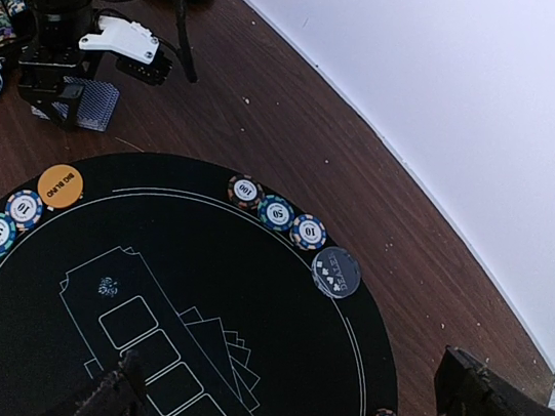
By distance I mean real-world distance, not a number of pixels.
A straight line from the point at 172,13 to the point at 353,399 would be 24 inches long.
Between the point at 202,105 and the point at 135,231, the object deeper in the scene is the point at 202,105.
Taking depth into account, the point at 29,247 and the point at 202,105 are 11 inches apart.
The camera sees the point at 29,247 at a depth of 10 inches.
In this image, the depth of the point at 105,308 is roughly 11 inches.
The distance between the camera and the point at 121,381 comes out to 3 inches.
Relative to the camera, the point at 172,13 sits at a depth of 20 inches.
